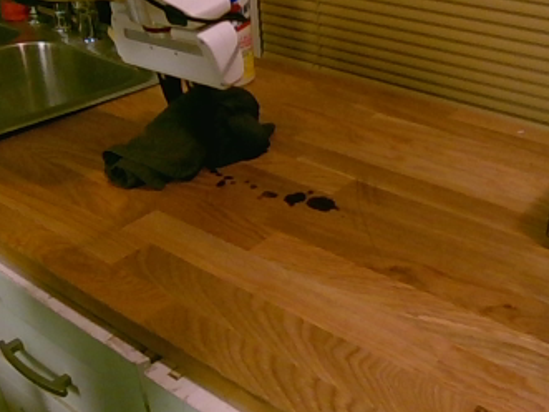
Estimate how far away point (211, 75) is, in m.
0.777
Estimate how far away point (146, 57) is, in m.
0.835
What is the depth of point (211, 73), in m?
0.776
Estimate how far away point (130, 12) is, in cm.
76.3
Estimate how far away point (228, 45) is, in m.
0.759
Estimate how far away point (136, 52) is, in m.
0.842
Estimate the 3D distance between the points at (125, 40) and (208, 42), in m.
0.169
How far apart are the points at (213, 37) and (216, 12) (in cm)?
2.8
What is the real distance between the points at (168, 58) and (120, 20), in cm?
8.4
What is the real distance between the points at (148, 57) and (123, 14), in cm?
5.9
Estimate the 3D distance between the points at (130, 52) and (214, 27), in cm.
16.7
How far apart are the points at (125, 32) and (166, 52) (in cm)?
7.7
